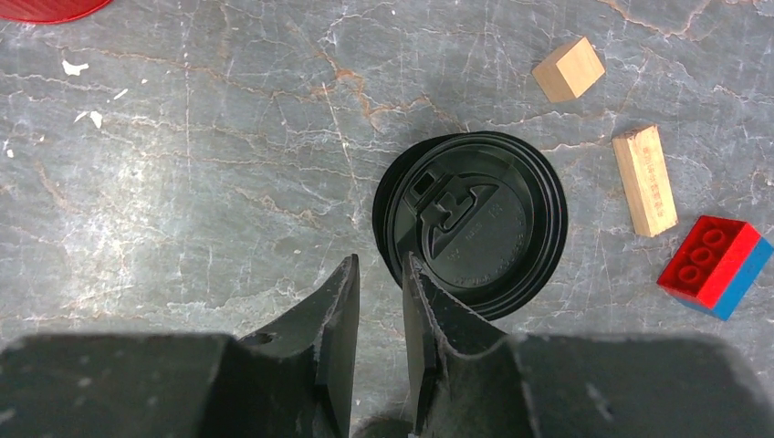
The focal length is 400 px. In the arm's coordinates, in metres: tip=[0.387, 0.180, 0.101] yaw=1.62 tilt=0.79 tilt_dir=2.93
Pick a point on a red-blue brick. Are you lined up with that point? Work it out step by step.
Red-blue brick: at (712, 266)
Where the gripper would land if lowered vertically: (344, 228)
Gap right in the picture ≈ 0.259 m
Gap up in the picture ≈ -0.035 m
Picture right, in the arm's axes = (cos(yaw), sin(yaw)) = (cos(1.62), sin(1.62)) = (-0.049, 0.999)
Picture up, in the arm's axes = (-sin(yaw), cos(yaw)) = (-0.999, -0.049)
Move = gap right * picture right + gap up * picture up = 0.259 * (-0.049, 0.999) + (-0.035) * (-0.999, -0.049) = (0.022, 0.260) m
Target = tip + move = (0.387, 0.180) + (0.022, 0.260) = (0.409, 0.440) m
Length of the move = sqrt(0.022^2 + 0.260^2) = 0.261 m
Lined up (within 0.02 m)? 0.261 >= 0.02, so no
